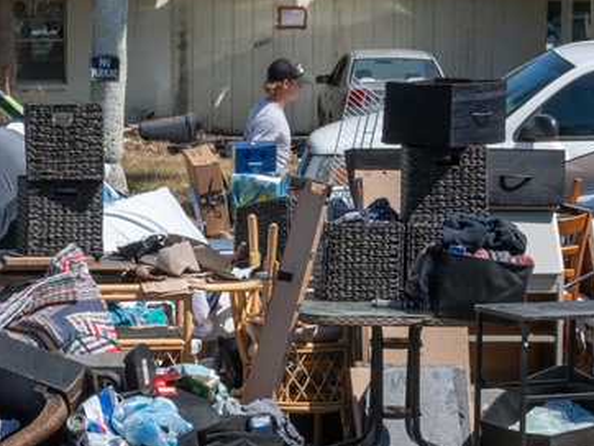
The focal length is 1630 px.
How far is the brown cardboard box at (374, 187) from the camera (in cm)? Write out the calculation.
Edges: (354, 190), (401, 190)
Actual size ≈ 26.9 cm
Size in pixels = 401 − 354 = 47 px
Depth = focal length × actual size / size in pixels = 1630 × 26.9 / 47 = 932.9 cm
